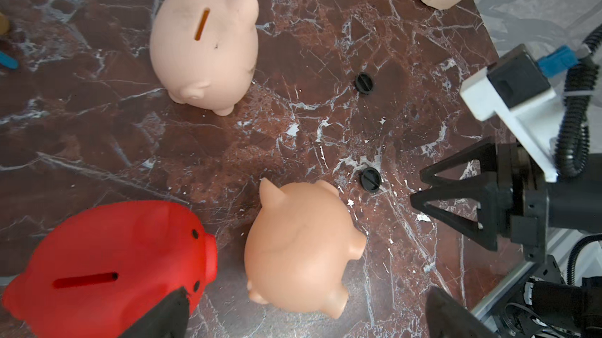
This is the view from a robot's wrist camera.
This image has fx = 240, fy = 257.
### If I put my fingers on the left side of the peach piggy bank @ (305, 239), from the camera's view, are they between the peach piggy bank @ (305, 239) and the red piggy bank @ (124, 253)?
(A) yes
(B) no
A

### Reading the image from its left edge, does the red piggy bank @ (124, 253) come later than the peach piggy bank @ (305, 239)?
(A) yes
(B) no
B

